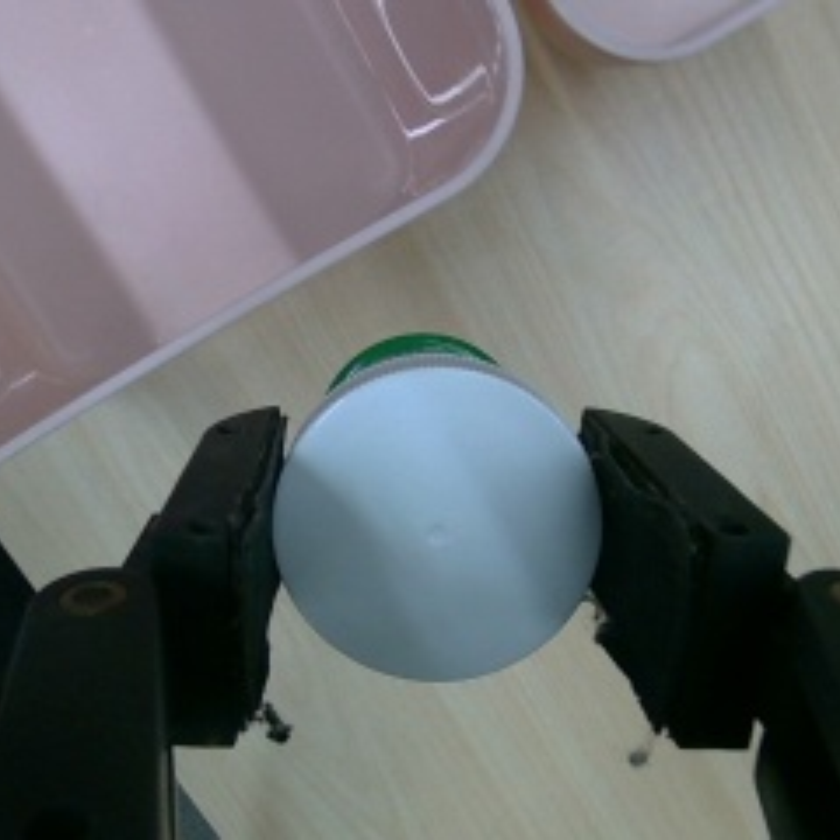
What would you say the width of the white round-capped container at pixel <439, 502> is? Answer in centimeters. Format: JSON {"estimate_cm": 4}
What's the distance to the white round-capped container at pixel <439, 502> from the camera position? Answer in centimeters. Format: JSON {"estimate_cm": 8}
